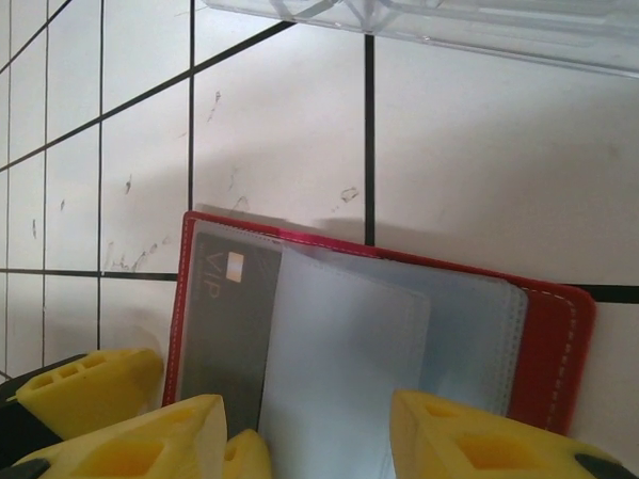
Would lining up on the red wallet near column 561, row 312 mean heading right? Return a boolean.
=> true
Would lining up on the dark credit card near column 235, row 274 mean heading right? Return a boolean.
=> false
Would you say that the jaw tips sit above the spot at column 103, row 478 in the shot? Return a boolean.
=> true
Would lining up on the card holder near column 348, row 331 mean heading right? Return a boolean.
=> true
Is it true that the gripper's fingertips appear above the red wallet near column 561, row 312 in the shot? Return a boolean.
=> false
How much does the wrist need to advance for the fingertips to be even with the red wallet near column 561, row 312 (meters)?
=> 0.016m
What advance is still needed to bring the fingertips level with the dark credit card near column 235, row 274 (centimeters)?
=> 7.8cm
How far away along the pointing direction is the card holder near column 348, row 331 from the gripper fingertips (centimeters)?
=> 3.6cm
